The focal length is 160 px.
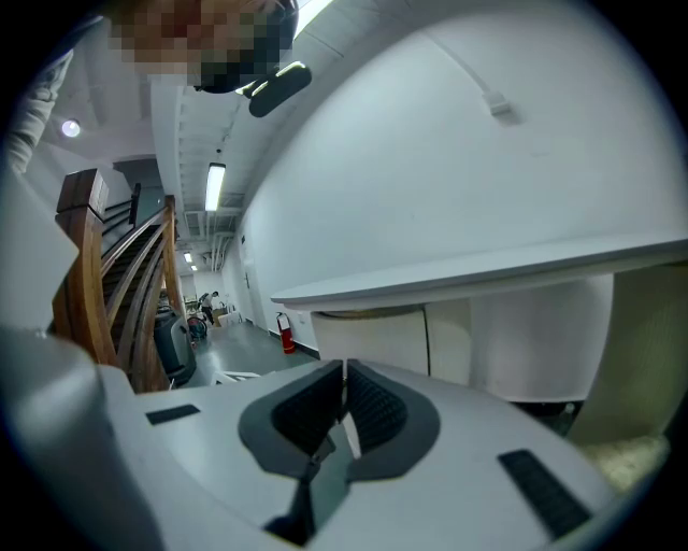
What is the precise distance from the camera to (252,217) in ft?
7.495

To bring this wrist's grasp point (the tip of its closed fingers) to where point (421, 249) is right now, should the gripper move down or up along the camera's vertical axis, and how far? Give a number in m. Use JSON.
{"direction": "up", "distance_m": 0.175}

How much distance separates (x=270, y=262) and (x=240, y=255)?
6.086 feet

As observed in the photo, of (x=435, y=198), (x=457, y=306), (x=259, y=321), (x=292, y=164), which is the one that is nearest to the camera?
(x=457, y=306)

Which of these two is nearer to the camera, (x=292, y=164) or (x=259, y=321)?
(x=292, y=164)

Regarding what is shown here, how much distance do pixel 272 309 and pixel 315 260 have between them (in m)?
1.311

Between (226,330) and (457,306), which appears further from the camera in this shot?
(226,330)

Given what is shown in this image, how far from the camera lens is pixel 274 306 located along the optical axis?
2051mm

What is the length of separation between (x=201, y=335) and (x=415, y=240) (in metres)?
3.949

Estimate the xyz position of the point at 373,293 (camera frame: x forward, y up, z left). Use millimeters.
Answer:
(170, -18, -30)

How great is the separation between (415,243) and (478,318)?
0.420 meters

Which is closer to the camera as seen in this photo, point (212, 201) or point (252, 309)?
point (212, 201)

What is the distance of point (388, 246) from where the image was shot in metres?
0.797

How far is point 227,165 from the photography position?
1.733 m

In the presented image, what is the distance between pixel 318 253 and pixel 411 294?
1.096 meters

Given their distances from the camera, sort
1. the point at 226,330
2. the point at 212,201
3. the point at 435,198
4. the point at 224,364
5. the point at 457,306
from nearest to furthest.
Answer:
the point at 457,306
the point at 435,198
the point at 224,364
the point at 212,201
the point at 226,330

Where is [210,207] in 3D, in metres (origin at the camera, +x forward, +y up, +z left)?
(2.081, 1.134, 2.210)

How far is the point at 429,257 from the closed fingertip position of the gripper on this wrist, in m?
0.684

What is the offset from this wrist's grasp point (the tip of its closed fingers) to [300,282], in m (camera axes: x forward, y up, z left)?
(1.351, -0.003, 0.405)

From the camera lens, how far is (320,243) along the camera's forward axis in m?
1.166

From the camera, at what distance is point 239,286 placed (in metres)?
3.741

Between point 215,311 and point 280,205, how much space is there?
16.474 ft

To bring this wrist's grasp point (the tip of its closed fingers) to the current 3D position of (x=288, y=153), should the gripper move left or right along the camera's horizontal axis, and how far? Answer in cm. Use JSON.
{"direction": "left", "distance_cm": 55.6}

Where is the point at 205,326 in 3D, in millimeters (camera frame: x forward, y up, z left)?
(2712, -1055, 2931)

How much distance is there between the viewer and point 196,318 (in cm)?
255.9

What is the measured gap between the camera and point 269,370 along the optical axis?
1394 mm

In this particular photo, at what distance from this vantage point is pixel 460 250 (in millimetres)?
568
